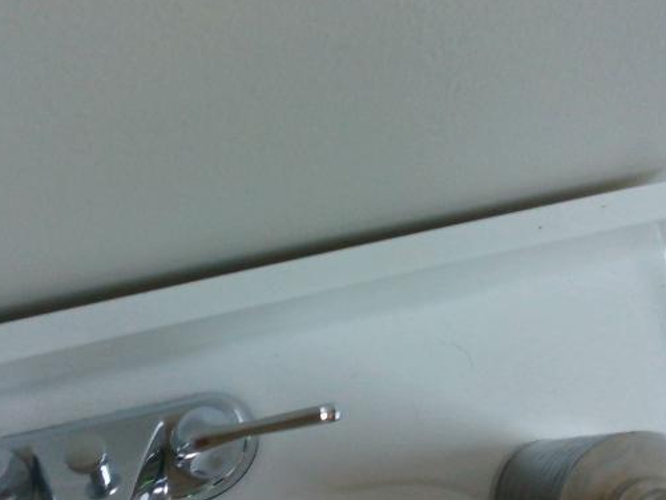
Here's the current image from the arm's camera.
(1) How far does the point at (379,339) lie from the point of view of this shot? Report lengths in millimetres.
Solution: 428
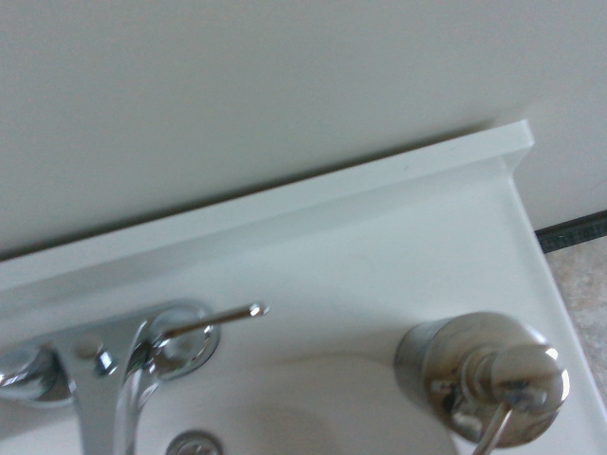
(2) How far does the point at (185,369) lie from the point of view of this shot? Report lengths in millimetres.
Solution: 390
